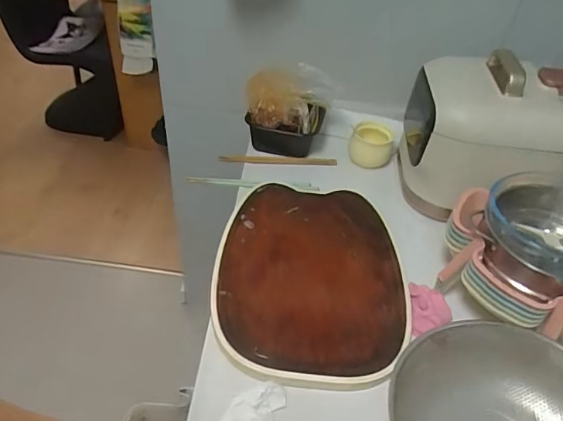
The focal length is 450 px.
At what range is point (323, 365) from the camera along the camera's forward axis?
0.576 metres

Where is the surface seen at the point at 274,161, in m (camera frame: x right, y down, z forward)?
(-0.014, -0.101, 0.928)

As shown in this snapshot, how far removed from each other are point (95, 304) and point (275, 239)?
1217 mm

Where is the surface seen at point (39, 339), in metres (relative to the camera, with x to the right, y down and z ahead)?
(-0.931, 0.496, 1.690)

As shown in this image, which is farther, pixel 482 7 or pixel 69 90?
pixel 69 90

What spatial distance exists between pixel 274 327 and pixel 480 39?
1.110m

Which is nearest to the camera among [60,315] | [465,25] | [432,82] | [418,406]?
[418,406]

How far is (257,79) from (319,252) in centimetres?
39.4

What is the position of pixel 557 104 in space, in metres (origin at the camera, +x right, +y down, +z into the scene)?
(0.426, -0.163, 0.723)

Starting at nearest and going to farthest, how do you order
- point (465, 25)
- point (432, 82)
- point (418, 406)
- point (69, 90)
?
point (418, 406), point (432, 82), point (465, 25), point (69, 90)

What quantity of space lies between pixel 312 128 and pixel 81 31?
5.327 ft

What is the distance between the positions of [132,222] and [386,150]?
1324mm

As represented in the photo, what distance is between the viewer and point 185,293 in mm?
1609

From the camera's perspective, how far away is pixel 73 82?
2.326m

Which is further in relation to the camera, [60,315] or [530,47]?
[60,315]

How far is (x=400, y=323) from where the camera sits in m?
0.641

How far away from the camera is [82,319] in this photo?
169.9 centimetres

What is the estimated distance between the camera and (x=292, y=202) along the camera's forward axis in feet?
2.700

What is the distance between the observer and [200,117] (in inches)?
42.25

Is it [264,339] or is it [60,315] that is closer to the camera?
[264,339]

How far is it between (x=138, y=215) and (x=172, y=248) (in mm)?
284

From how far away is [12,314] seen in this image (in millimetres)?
1691

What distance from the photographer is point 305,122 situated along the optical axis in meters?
0.911
